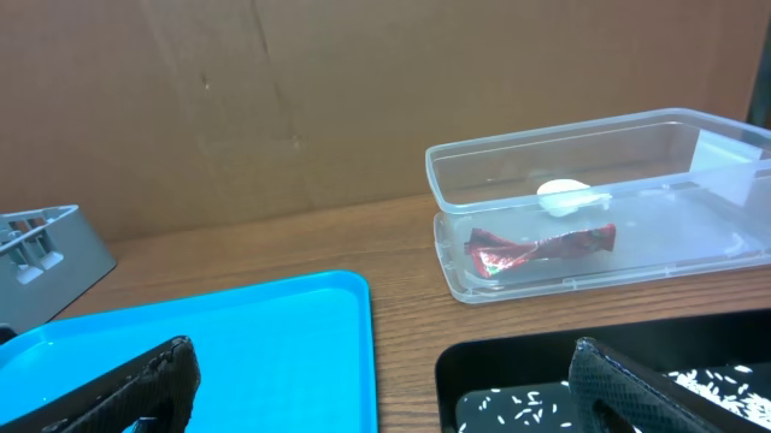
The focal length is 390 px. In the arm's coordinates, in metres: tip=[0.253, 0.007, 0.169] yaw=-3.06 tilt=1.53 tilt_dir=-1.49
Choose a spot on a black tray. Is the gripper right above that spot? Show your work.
Black tray: at (705, 342)
Where the gripper would land: below the image
Error right in the image ≈ 0.197 m
Error up in the image ≈ 0.130 m
Image right, in the arm's axes = (cos(yaw), sin(yaw)) = (cos(-3.06), sin(-3.06)) = (-0.997, -0.082)
Image up, in the arm's axes = (-sin(yaw), cos(yaw)) = (0.082, -0.997)
Move = error right * image right + error up * image up = 0.197 * (-0.997, -0.082) + 0.130 * (0.082, -0.997) = (-0.186, -0.146) m
Target = tip + move = (0.253, 0.007) + (-0.186, -0.146) = (0.067, -0.139) m
Distance to move = sqrt((-0.186)^2 + (-0.146)^2) = 0.236 m
Lined up (within 0.02 m)? 0.236 >= 0.02, so no
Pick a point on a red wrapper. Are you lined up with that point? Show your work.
Red wrapper: at (499, 254)
Where the gripper would land: below the image
Error right in the image ≈ 0.085 m
Error up in the image ≈ 0.238 m
Image right, in the arm's axes = (cos(yaw), sin(yaw)) = (cos(-3.06), sin(-3.06)) = (-0.997, -0.082)
Image up, in the arm's axes = (-sin(yaw), cos(yaw)) = (0.082, -0.997)
Move = error right * image right + error up * image up = 0.085 * (-0.997, -0.082) + 0.238 * (0.082, -0.997) = (-0.065, -0.244) m
Target = tip + move = (0.253, 0.007) + (-0.065, -0.244) = (0.188, -0.237) m
Distance to move = sqrt((-0.065)^2 + (-0.244)^2) = 0.253 m
Lined up (within 0.02 m)? 0.253 >= 0.02, so no
